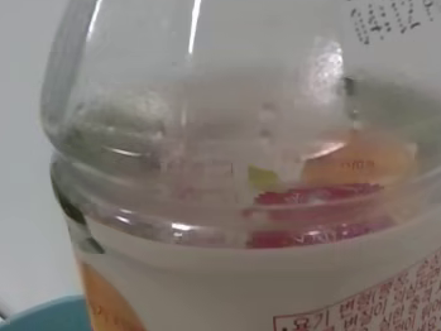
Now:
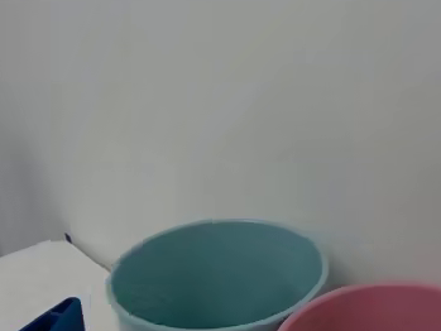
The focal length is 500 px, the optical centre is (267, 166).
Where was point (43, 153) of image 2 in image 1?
out of view
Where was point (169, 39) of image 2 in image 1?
[5, 46]
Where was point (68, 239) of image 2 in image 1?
out of view
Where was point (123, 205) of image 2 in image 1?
[0, 247]
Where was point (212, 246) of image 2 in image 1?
out of view
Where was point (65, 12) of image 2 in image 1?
out of view
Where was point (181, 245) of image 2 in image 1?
out of view
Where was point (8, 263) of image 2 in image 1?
out of view
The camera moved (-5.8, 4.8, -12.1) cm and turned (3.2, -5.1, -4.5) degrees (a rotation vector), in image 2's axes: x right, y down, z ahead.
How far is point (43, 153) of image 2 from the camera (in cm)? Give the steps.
In image 1: out of view, so can't triangulate
Depth ≈ 88.1 cm
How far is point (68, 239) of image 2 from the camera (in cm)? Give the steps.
In image 1: out of view, so can't triangulate
Depth ≈ 91.3 cm
